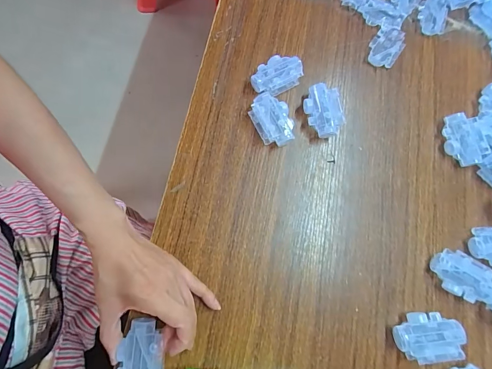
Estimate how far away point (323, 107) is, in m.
0.412
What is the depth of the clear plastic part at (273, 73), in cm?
43.5
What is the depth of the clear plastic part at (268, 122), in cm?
41.3
